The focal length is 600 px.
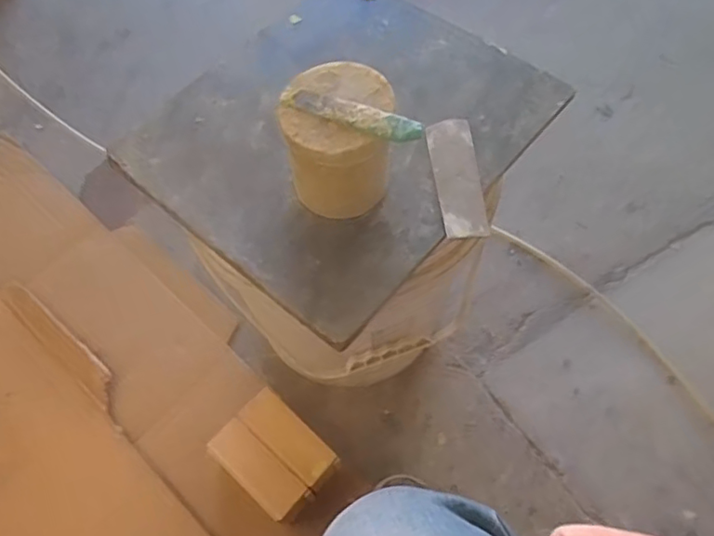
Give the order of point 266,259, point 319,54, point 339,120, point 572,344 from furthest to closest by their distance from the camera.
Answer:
point 572,344, point 319,54, point 266,259, point 339,120

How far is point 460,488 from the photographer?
0.756 meters

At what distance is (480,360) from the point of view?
841 mm

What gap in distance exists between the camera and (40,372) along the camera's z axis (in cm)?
82.8

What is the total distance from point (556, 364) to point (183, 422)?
513mm

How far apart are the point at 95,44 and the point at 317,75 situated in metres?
0.860

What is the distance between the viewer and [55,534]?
2.473ft

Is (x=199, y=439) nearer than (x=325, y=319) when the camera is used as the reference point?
No

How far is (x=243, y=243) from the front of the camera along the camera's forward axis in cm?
48.5

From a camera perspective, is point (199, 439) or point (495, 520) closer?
point (495, 520)

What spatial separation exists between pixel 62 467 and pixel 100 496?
70 millimetres

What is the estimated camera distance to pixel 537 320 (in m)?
0.865

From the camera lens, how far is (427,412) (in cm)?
80.1

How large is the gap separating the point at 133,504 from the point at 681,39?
1112mm

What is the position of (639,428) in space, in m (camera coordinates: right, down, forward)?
(0.364, 0.207, 0.778)

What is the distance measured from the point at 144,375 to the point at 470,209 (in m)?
0.543

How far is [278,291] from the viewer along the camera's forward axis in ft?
1.529

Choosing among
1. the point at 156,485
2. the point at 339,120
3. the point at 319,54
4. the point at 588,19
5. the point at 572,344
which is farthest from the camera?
the point at 588,19

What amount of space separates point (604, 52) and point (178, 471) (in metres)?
0.978

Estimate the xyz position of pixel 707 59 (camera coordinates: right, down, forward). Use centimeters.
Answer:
(58.4, -34.9, 100.8)

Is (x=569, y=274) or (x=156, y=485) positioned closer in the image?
(x=156, y=485)

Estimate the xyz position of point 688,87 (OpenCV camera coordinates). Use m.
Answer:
(0.560, -0.305, 1.019)

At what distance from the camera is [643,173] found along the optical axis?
0.967 metres
